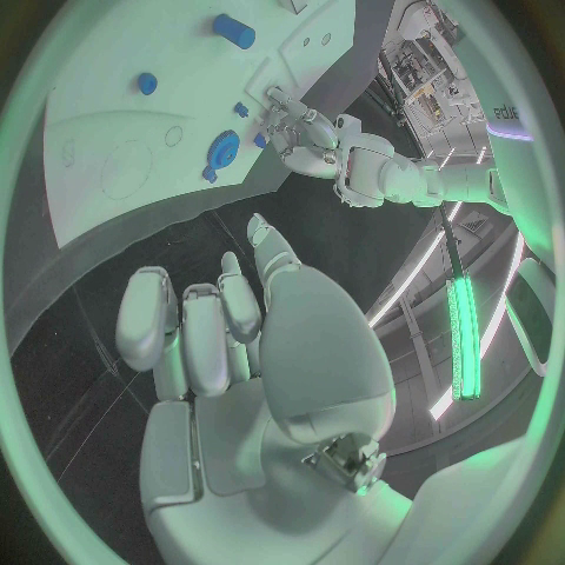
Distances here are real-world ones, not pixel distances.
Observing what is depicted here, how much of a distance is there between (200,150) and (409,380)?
3290mm

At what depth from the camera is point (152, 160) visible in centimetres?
13.2

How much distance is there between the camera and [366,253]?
3.758 feet

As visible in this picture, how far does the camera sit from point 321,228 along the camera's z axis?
110.9cm

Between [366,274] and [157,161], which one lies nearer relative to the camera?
[157,161]

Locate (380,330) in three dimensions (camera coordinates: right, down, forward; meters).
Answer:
(2.035, 0.751, 2.661)

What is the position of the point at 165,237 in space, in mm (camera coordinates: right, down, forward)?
(-593, -193, 714)

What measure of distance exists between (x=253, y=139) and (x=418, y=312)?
3233mm

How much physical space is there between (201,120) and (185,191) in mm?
114

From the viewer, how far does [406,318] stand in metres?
2.114

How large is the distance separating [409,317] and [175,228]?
3130 millimetres

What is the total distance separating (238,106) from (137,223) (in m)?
0.205

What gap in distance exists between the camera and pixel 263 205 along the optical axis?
1045 mm

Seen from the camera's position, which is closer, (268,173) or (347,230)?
(268,173)

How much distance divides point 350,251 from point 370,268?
22.7 centimetres

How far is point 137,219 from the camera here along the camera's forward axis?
0.176 m

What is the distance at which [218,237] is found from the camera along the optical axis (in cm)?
96.2

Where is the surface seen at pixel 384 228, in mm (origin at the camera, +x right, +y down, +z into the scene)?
(874, -346, 1089)

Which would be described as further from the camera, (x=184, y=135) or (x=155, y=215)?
(x=155, y=215)

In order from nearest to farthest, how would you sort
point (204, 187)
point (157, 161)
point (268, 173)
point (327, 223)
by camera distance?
point (157, 161) < point (204, 187) < point (268, 173) < point (327, 223)

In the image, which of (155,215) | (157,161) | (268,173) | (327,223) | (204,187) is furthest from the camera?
(327,223)

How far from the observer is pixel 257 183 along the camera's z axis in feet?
1.677

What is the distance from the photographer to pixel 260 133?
10.84 inches
